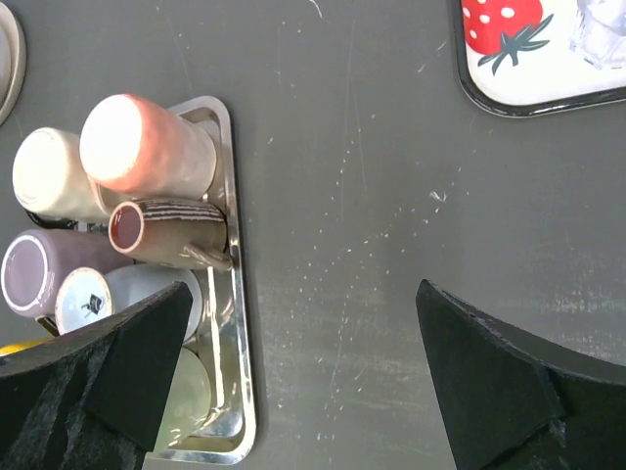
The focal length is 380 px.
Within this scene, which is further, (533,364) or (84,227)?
(84,227)

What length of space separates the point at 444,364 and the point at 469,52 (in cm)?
26.0

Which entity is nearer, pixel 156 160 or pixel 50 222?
pixel 156 160

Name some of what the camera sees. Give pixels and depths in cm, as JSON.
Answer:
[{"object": "tabletop", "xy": [342, 196], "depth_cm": 32.8}]

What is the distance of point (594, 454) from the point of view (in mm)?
61

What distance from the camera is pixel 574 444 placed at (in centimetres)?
6.4

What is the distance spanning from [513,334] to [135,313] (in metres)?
0.099

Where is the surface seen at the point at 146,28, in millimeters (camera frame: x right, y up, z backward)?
(-194, 244, -441)

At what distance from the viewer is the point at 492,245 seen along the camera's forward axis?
27.8 cm

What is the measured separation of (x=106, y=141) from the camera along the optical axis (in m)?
0.317

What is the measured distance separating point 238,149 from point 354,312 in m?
0.192

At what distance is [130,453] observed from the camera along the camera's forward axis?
9.9 centimetres

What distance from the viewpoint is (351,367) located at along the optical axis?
312 millimetres

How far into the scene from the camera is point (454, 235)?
28.9 centimetres

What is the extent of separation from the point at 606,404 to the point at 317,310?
0.277m

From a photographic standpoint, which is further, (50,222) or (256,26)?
(50,222)

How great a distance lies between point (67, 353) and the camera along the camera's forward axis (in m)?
0.079

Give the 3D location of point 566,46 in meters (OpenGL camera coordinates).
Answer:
(0.178, 0.135, -0.266)
